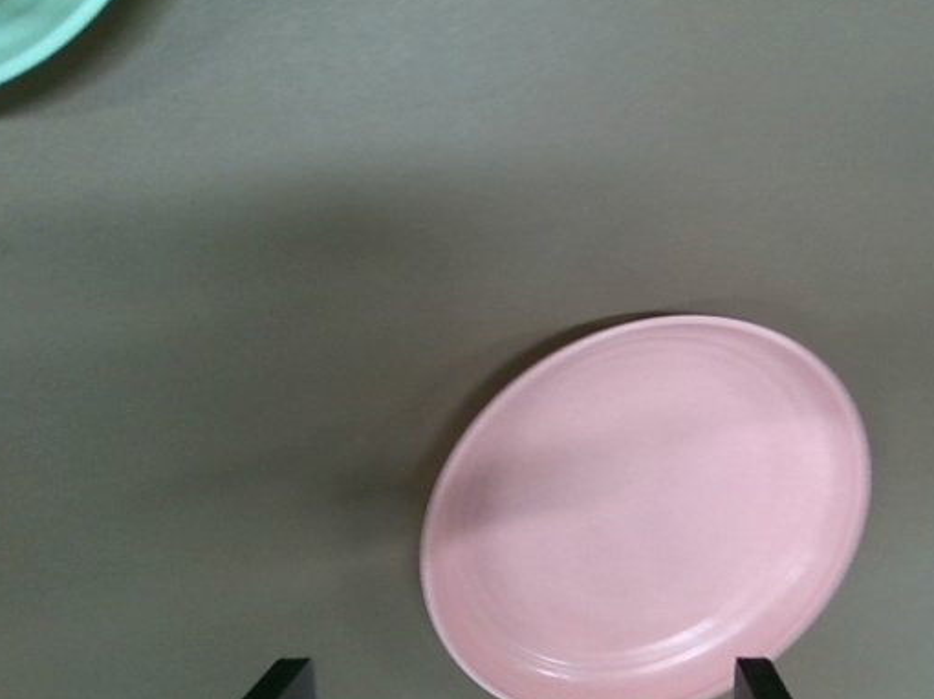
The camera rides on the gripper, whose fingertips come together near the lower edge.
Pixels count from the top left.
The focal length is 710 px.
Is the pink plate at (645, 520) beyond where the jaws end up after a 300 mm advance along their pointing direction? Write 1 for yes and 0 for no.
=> 0
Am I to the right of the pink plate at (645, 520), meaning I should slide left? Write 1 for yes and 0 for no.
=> 0
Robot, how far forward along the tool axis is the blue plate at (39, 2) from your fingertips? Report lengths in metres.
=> 0.043
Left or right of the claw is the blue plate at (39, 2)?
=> left
